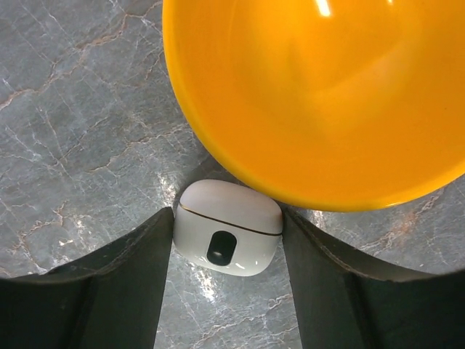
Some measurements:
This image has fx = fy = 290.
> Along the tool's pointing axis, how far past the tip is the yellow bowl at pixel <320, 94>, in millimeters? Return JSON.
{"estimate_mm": 29}
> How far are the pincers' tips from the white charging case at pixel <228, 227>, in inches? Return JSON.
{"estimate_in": 0.7}
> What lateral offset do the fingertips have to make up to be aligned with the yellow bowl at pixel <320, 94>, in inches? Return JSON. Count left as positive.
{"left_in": -1.7}
